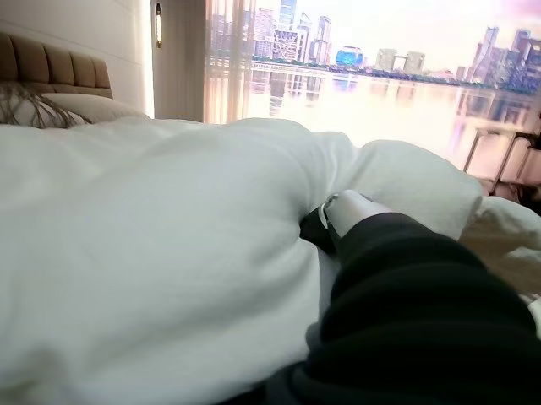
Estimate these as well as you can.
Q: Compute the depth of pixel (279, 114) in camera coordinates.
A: 2594 millimeters
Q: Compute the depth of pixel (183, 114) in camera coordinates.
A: 2595 millimeters
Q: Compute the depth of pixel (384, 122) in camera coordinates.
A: 2546 millimeters
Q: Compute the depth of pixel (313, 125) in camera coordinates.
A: 2613 millimeters
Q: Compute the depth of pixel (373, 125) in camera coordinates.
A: 2564 millimeters
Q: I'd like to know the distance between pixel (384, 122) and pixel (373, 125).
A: 104 millimeters
